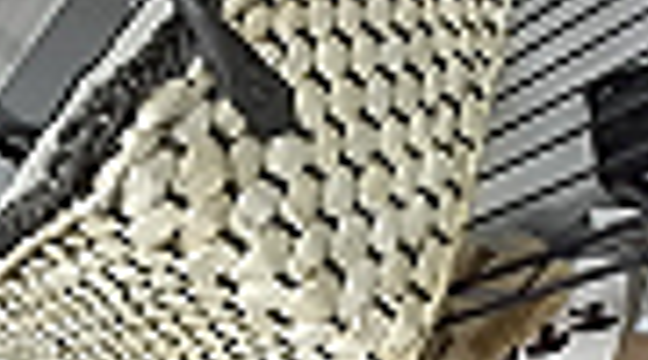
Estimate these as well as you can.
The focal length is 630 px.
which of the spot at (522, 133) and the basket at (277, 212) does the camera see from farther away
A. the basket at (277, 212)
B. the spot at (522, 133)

B.

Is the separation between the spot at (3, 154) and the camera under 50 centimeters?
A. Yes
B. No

B.

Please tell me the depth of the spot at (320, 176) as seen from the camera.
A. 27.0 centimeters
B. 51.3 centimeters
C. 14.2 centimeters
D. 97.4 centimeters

A.

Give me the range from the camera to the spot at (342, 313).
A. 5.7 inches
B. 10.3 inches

B.

